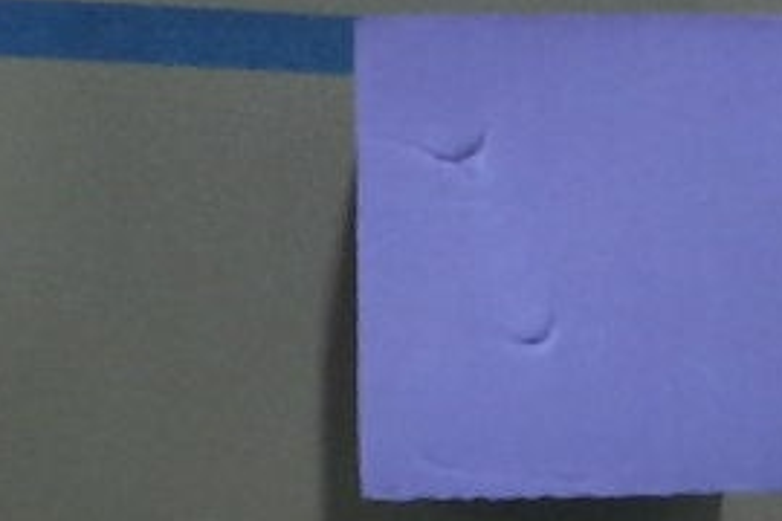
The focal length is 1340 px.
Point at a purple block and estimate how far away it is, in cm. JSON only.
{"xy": [606, 227], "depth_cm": 16.4}
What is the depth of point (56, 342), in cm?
21.9
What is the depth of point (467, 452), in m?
0.163
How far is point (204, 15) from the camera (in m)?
0.221
